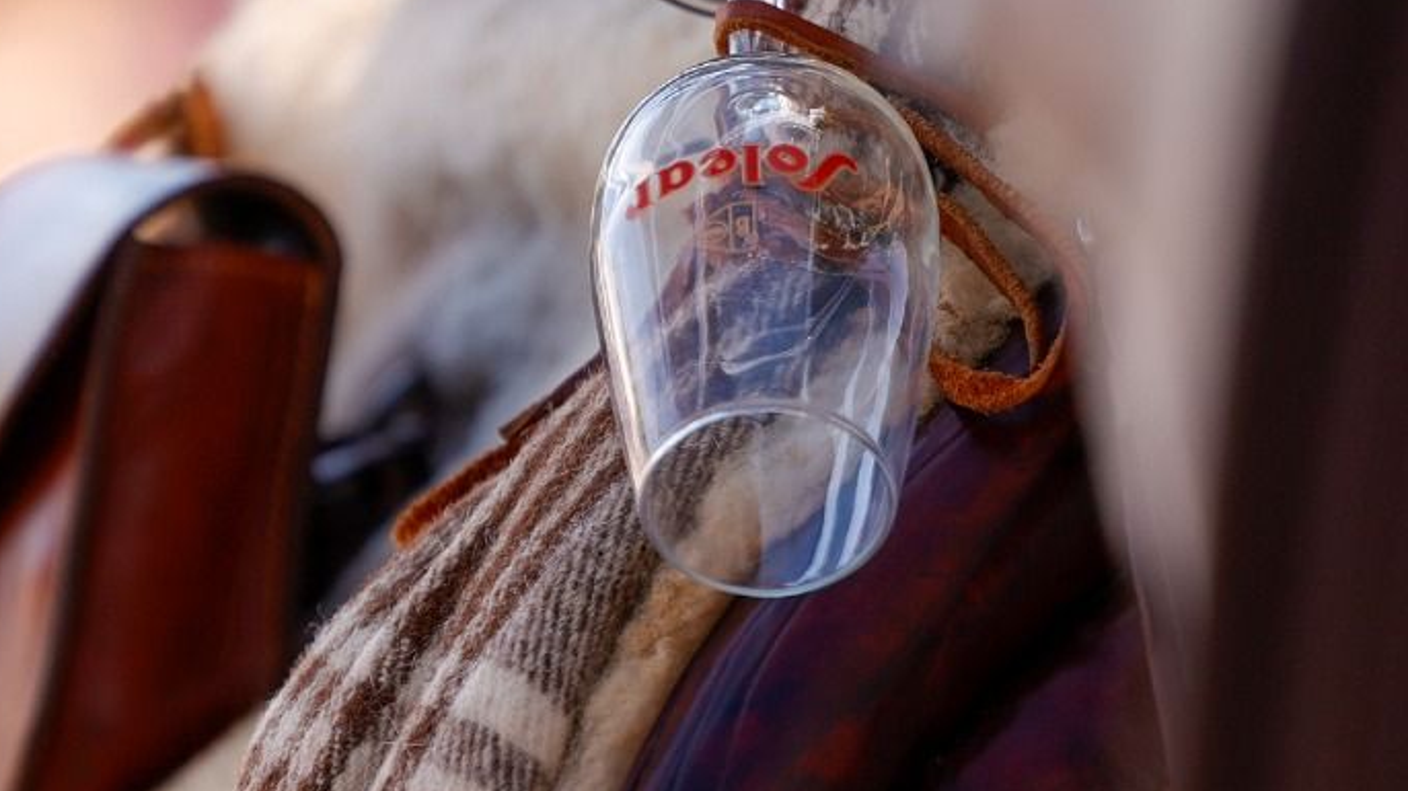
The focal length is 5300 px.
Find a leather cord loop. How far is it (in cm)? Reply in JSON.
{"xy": [948, 208], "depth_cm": 98.5}
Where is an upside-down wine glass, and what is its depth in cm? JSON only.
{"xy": [759, 208], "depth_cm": 92.2}
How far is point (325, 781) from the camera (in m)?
0.989
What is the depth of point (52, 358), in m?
1.210
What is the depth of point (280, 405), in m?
1.182
